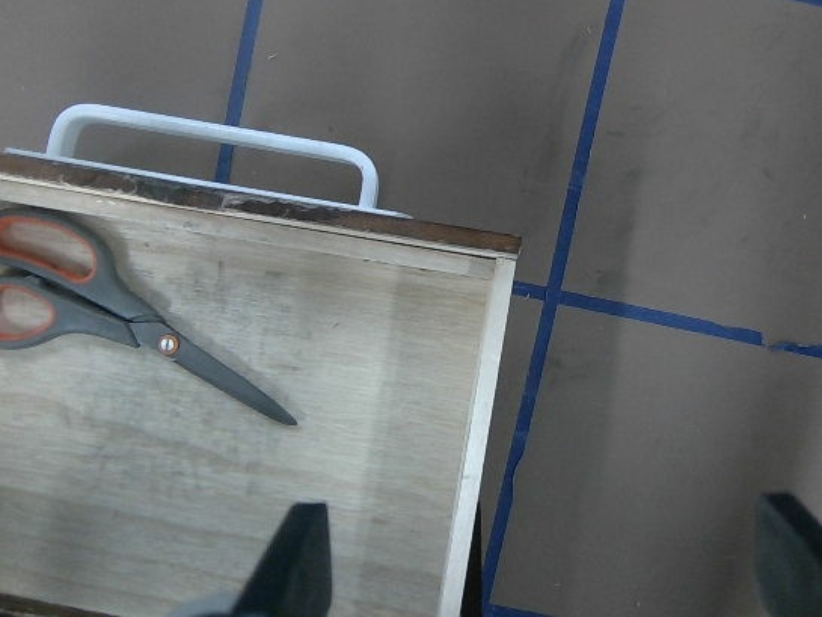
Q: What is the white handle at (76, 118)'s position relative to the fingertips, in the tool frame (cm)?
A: left by 21.8 cm, up by 10.7 cm, forward by 19.8 cm
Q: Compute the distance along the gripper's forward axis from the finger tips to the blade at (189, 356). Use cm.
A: approx. 21.2 cm
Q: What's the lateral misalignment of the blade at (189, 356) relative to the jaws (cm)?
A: left by 17.3 cm
